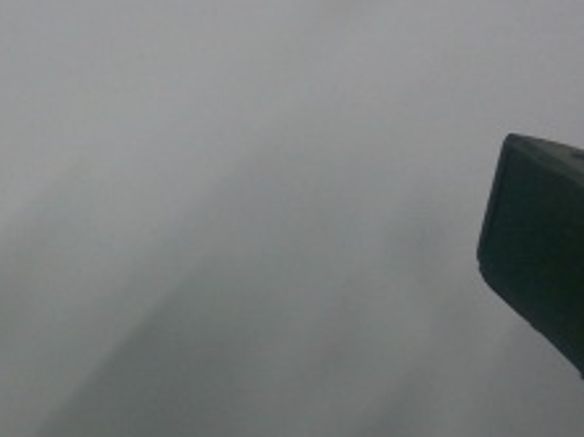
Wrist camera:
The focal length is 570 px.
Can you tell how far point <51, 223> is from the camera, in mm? 133 mm
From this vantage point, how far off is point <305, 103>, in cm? 16 cm
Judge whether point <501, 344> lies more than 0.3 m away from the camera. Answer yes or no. no
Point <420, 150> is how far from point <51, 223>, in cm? 9 cm
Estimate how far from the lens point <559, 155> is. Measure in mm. 89 mm
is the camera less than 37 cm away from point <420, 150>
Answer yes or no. yes
